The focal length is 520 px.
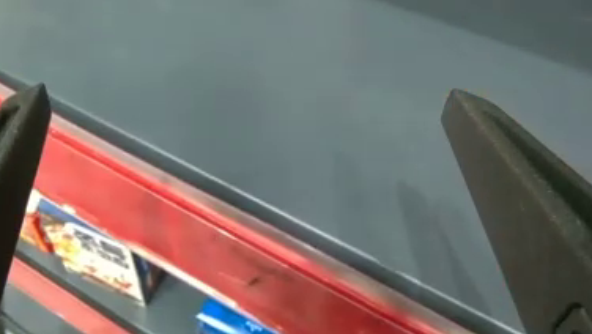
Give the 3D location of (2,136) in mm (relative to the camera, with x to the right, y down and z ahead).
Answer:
(-57, -6, 93)

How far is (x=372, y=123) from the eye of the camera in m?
0.23

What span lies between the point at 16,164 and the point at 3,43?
0.547 feet

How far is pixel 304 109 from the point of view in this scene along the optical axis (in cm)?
22.6

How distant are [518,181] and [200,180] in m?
0.13

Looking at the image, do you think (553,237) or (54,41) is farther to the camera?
(54,41)

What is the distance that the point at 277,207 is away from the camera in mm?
199

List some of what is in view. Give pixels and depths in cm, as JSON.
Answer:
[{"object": "red lip", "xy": [232, 248], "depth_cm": 19.9}]

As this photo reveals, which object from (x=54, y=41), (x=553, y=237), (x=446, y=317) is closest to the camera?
(x=553, y=237)

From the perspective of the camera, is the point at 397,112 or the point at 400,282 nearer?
the point at 400,282

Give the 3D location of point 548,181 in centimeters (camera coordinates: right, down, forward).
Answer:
(4.5, 0.2, 10.3)

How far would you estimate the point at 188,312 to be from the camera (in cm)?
57.1

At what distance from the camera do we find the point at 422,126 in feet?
0.75

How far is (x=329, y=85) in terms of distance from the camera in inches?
9.25

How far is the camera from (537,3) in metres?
0.28

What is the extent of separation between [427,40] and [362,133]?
6.9cm

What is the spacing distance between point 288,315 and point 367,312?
0.03 metres

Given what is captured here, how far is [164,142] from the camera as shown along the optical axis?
0.21 meters
